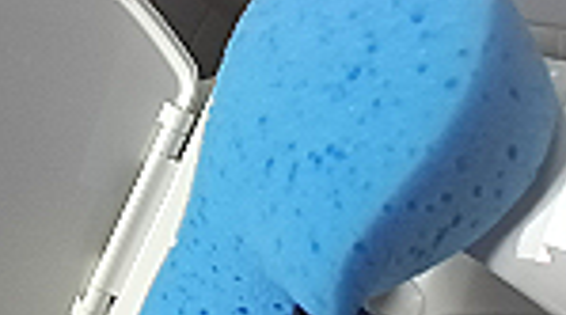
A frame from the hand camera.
What's the distance from my viewpoint to the spot at pixel <89, 85>? 246 millimetres
Say how far the spot at pixel <150, 66> is from the spot at pixel <89, 85>. 48 millimetres
What depth would a depth sensor at the camera report for the spot at pixel <74, 263>? 266 millimetres
What's the 3D distance the spot at pixel <89, 240> to the spot at pixel <74, 263>? 23 millimetres
The spot at pixel <142, 32> — depth? 253 millimetres
